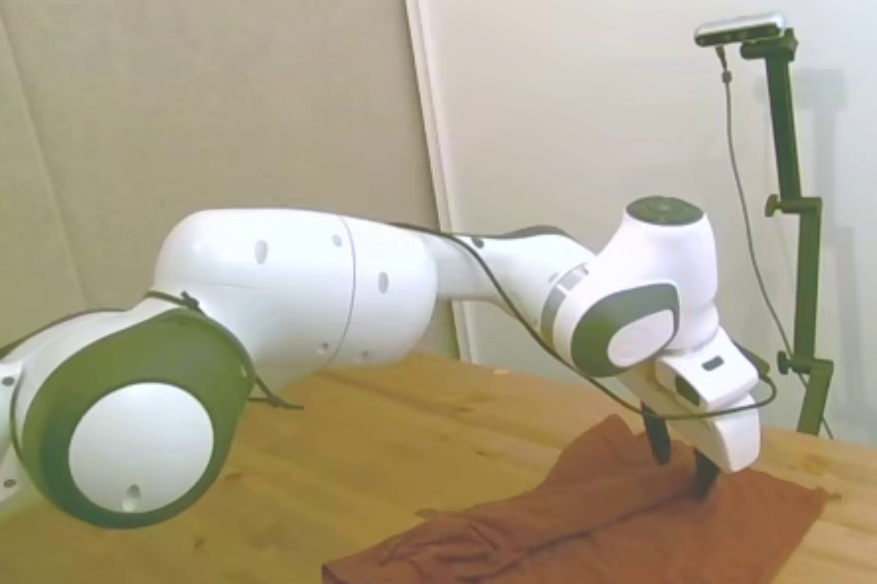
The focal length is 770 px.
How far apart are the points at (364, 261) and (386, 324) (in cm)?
4.4
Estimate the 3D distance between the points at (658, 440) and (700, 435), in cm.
12.0
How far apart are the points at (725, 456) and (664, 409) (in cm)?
9.5
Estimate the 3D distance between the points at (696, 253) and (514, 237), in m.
0.170
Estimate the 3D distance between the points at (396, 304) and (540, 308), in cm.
20.4
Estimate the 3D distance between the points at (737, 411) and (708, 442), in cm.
5.7
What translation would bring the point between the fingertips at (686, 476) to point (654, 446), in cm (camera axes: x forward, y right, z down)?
1.7, -3.2, -2.9
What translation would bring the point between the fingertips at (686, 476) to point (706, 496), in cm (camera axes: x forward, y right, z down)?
-4.4, 1.0, 0.8
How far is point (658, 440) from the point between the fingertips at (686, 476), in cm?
4.8
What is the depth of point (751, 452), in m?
0.722
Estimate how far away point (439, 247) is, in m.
0.646
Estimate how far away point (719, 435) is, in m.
0.708
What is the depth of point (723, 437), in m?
0.704
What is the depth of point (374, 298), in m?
0.500
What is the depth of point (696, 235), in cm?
66.5
